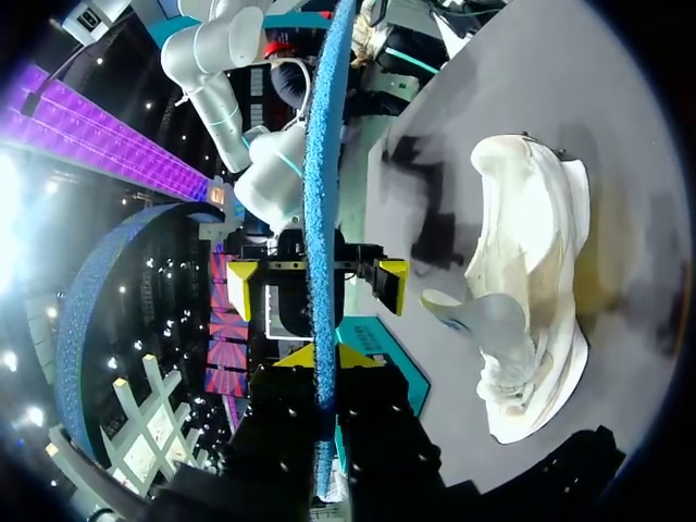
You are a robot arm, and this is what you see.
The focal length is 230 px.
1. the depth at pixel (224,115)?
approx. 39.2 centimetres
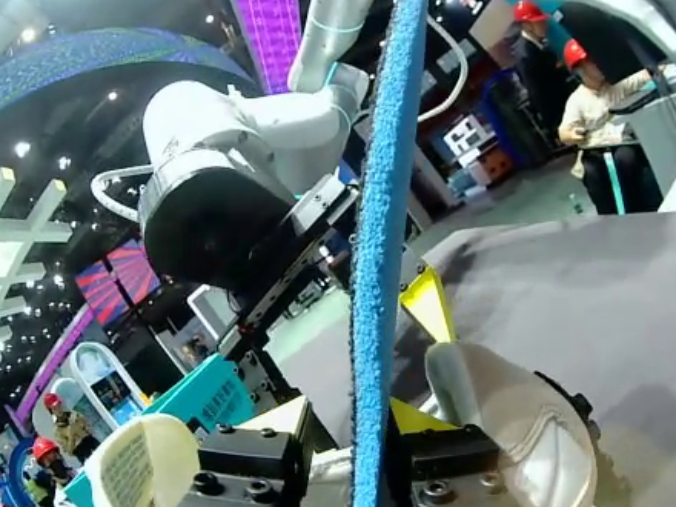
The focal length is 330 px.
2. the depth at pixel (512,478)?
approx. 5.9 centimetres
